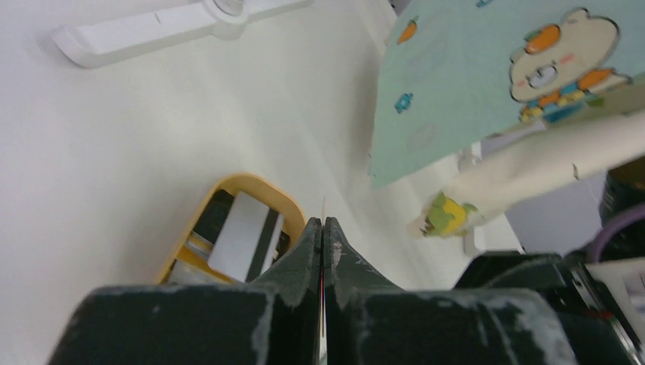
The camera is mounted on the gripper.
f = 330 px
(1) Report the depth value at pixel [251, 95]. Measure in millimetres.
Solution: 391 millimetres
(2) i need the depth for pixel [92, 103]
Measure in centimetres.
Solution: 28.6 centimetres
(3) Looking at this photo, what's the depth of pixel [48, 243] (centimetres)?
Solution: 23.7 centimetres
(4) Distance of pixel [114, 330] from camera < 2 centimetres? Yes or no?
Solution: no
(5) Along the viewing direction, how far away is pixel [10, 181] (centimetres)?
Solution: 23.7 centimetres
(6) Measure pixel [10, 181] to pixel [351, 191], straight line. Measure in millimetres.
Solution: 326 millimetres
